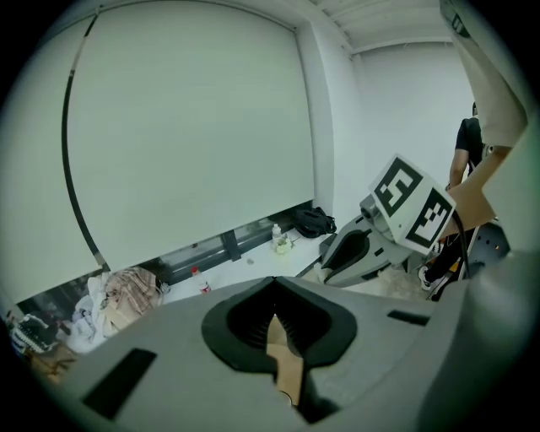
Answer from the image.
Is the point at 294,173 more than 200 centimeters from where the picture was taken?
No.
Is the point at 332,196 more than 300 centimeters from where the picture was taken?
No.
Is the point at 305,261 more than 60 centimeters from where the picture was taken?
Yes.
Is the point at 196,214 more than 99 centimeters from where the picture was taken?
No.
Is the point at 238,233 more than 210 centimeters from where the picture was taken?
No.
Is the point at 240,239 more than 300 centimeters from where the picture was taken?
No.
